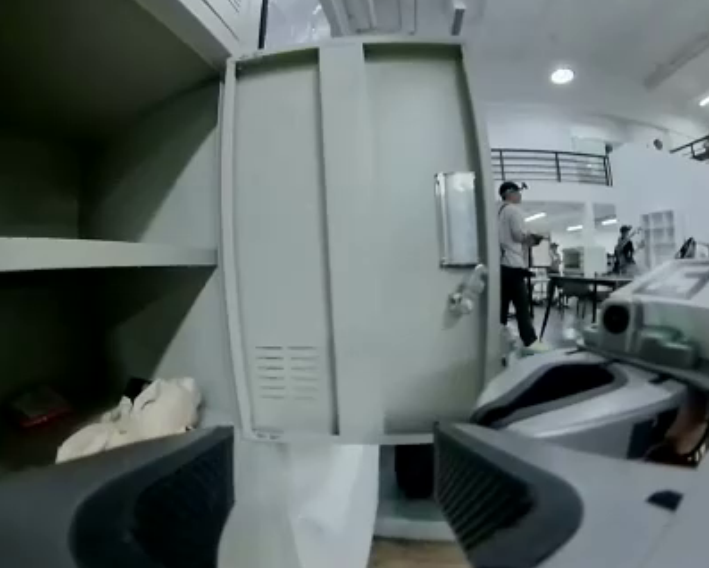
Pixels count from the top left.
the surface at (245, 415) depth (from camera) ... 251 millimeters.
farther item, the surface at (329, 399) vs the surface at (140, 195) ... The surface at (140, 195).
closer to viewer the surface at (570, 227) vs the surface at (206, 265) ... The surface at (206, 265).
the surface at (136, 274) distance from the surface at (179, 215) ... 126 millimeters.
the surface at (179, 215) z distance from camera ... 293 millimeters.
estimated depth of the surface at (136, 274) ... 323 millimeters.
